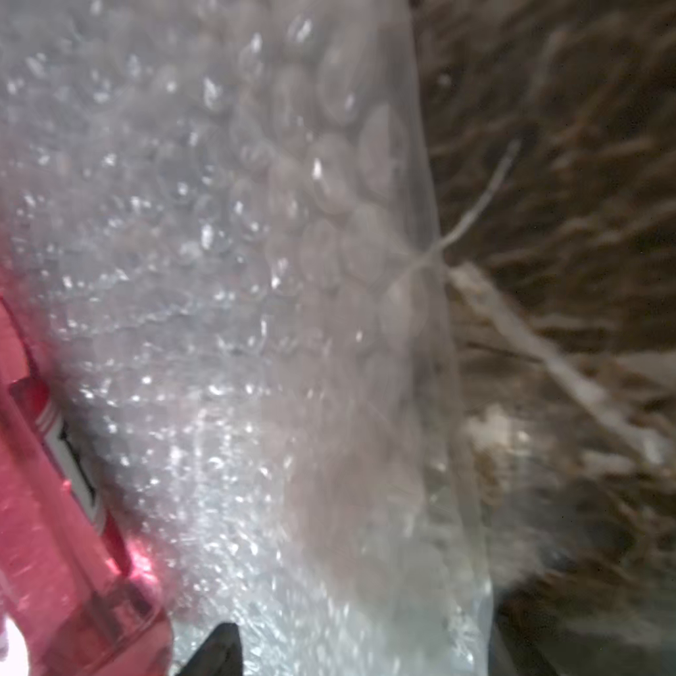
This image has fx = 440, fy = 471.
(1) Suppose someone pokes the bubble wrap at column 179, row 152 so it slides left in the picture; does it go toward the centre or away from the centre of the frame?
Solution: Away from the centre
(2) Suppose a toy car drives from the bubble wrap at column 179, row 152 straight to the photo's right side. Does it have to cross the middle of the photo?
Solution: Yes
